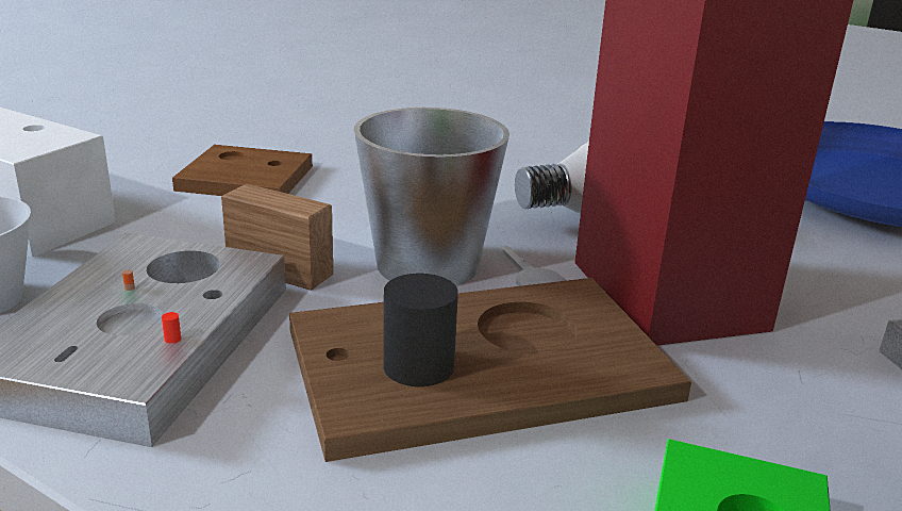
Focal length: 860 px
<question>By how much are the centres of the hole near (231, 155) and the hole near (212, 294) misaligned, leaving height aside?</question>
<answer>21.5cm.</answer>
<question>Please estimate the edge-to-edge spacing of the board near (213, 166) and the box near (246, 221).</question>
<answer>7.2cm.</answer>
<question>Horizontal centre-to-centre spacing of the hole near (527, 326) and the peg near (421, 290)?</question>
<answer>6.1cm.</answer>
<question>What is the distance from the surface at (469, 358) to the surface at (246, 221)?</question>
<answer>14.8cm.</answer>
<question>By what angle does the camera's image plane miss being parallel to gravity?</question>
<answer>26 deg.</answer>
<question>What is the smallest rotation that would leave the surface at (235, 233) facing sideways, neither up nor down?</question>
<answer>0 deg.</answer>
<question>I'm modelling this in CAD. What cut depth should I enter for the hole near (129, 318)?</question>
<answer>0.4cm.</answer>
